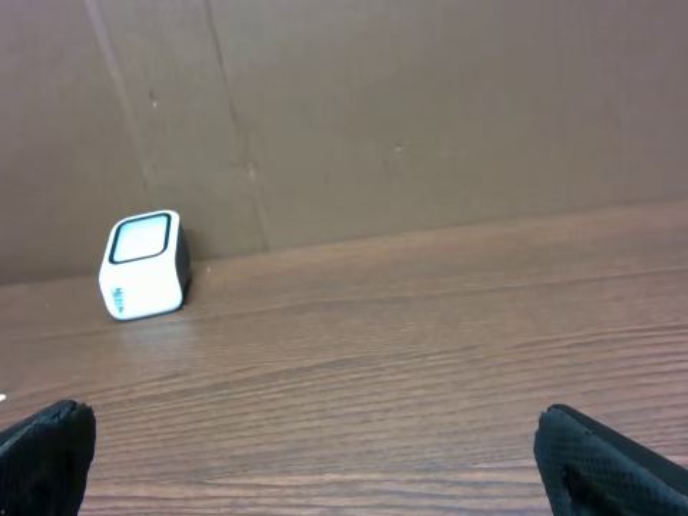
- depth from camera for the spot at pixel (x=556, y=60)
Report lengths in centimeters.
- The depth is 53.8 centimeters.
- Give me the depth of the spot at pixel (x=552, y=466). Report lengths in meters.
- I'd estimate 0.091 meters.
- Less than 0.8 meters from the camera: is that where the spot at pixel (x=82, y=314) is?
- Yep.
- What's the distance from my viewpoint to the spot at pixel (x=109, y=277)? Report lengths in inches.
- Its depth is about 20.1 inches.
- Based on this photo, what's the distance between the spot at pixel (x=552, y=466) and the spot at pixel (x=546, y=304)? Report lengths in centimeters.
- Looks like 37.7 centimeters.
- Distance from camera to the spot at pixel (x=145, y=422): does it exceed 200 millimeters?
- Yep.
